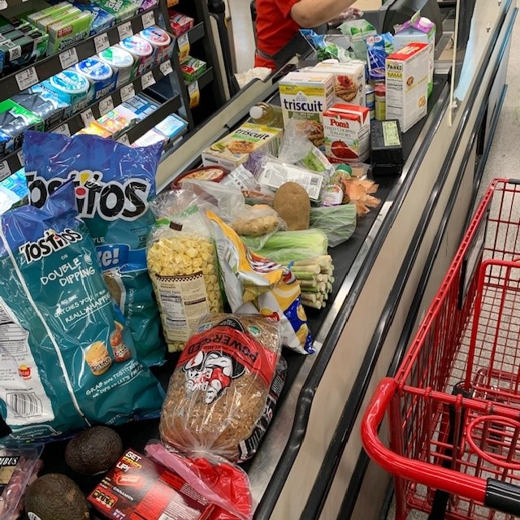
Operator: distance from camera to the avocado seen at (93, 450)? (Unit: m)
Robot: About 1.20m.
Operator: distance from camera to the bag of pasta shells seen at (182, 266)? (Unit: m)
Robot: About 1.28m.
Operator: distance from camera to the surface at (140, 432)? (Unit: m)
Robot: About 1.28m.
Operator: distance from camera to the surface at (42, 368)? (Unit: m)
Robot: About 1.17m.
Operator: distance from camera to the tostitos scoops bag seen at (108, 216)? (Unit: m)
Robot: About 1.28m.
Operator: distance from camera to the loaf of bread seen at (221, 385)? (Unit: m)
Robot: About 1.19m.
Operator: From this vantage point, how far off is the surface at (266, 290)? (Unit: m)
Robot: About 1.28m.
